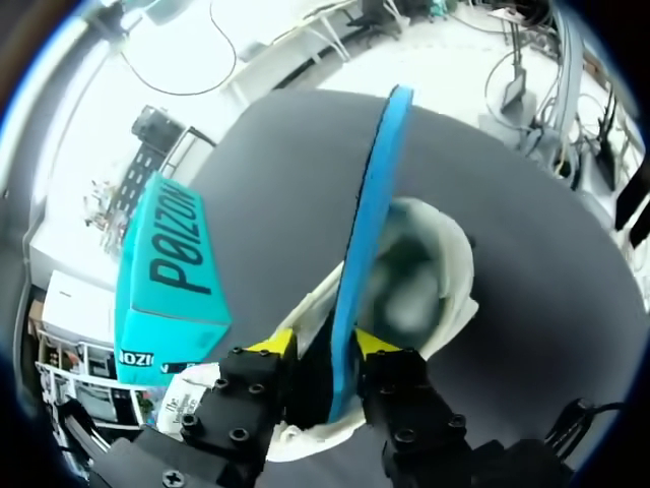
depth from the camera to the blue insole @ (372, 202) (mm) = 74
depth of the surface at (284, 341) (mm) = 104
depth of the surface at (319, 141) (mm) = 313
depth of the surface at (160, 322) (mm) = 194
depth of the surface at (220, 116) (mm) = 2114
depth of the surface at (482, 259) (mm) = 154
